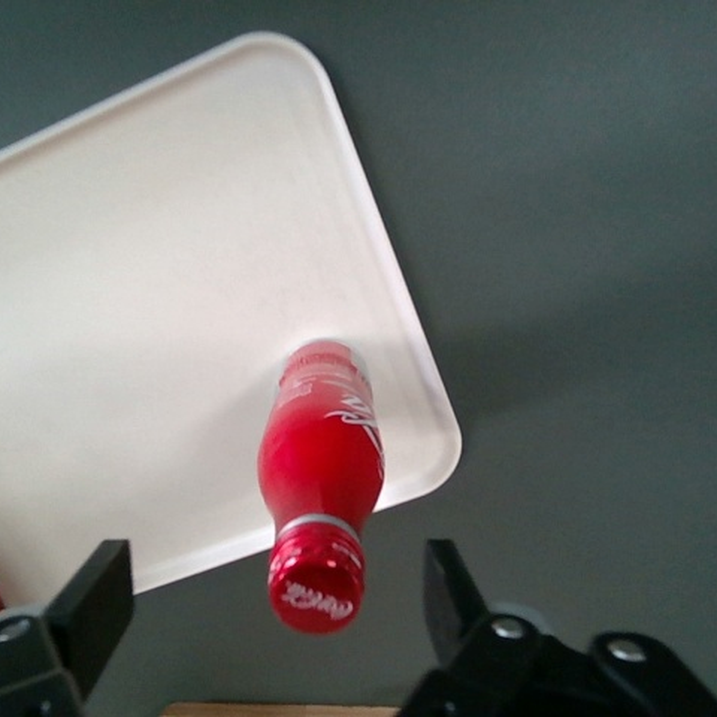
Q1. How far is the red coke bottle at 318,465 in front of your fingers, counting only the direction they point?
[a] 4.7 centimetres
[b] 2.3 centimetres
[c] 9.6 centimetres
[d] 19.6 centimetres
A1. [a] 4.7 centimetres

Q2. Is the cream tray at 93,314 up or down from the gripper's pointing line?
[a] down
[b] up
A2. [b] up

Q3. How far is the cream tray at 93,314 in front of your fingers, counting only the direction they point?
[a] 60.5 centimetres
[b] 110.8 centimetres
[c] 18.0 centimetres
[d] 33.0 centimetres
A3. [c] 18.0 centimetres

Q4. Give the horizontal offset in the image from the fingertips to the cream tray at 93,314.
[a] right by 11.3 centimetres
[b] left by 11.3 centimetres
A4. [b] left by 11.3 centimetres

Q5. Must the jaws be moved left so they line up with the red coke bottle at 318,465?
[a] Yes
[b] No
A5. [b] No

